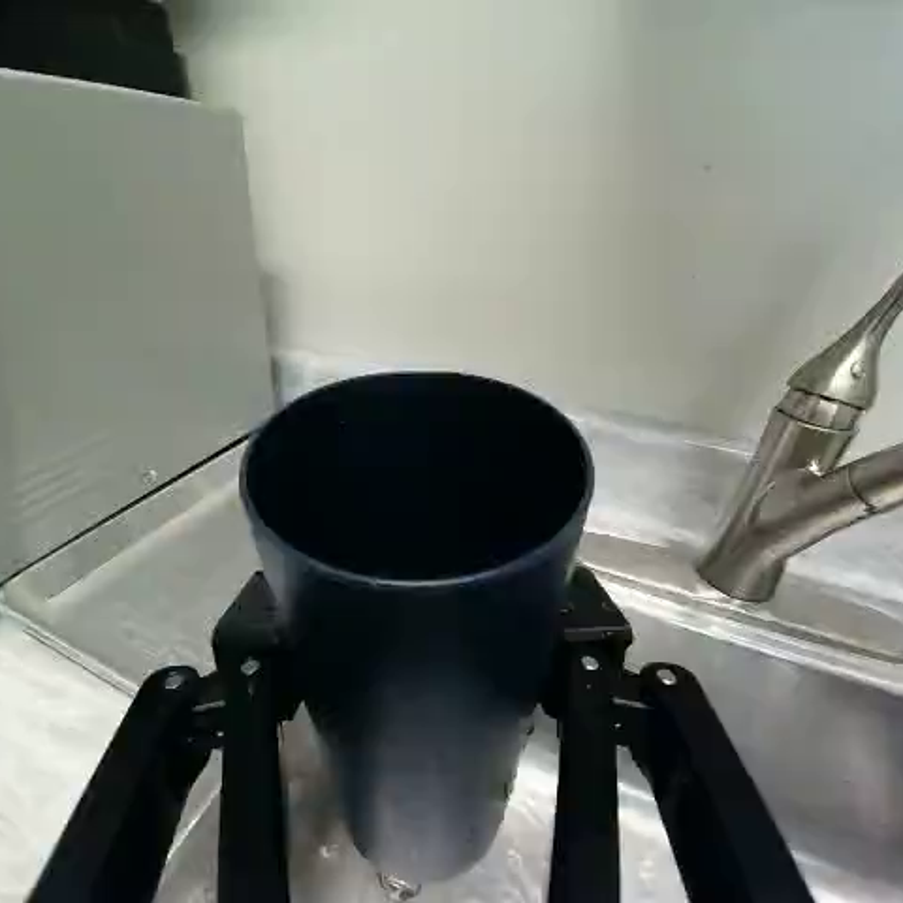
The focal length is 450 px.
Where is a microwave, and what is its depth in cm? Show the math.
Position in the image: (32, 320)
Edge pixels: (36, 76), (36, 557)
Apparent size = 557 - 76 = 481 px
True size ~ 30.5 cm
Distance = focal length * true size / apparent size = 450 * 30.5 / 481 = 28.5 cm
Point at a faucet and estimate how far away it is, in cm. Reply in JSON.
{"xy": [779, 503], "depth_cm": 29.6}
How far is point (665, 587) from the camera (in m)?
0.361
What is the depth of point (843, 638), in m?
0.326
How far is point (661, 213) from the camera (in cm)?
35.8
